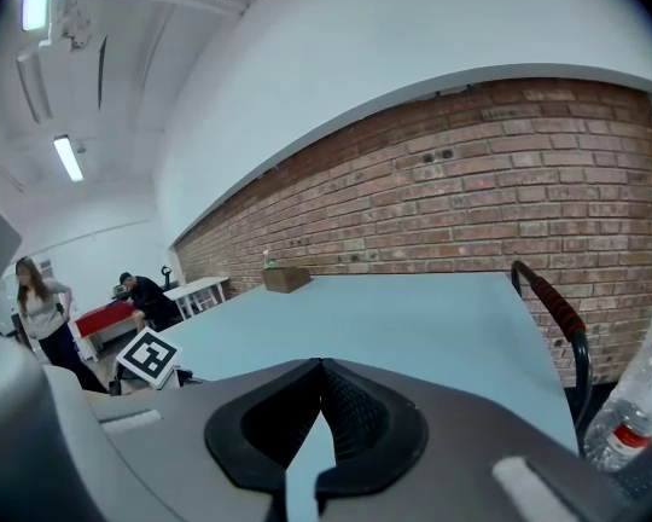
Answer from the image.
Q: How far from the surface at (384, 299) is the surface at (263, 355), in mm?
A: 396 mm
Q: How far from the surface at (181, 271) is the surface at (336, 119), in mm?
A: 4193 mm
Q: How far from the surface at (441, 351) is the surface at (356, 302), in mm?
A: 319 mm
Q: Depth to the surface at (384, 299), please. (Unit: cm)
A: 56.6 cm
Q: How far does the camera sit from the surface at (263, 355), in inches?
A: 15.5 in
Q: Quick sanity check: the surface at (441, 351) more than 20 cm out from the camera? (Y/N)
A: Y
